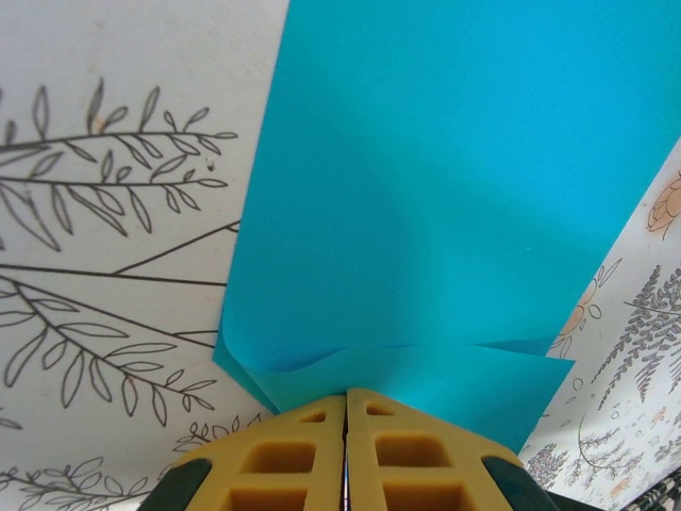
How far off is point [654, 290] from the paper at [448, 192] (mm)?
114
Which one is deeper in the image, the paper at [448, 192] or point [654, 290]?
point [654, 290]
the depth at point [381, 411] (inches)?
3.2
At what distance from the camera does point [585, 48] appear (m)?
0.078
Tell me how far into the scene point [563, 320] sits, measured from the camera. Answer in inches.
4.7
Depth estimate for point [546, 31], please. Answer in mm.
72
